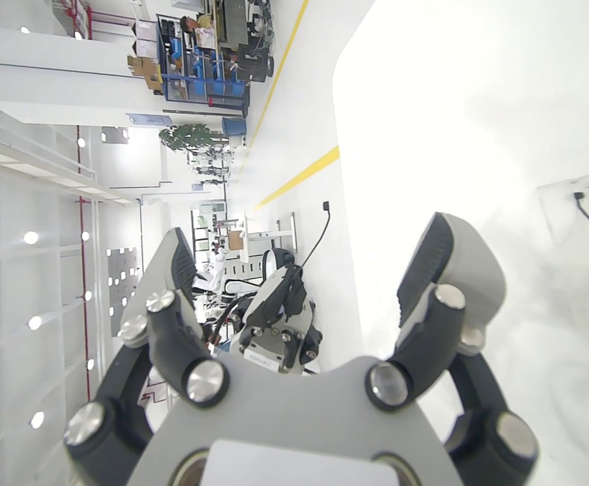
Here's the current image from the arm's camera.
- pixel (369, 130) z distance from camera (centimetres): 36
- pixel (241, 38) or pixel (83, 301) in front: pixel (241, 38)
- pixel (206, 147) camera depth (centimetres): 554
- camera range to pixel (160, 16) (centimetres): 388
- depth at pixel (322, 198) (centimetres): 208
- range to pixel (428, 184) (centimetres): 27
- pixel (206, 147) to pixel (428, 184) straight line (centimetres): 617
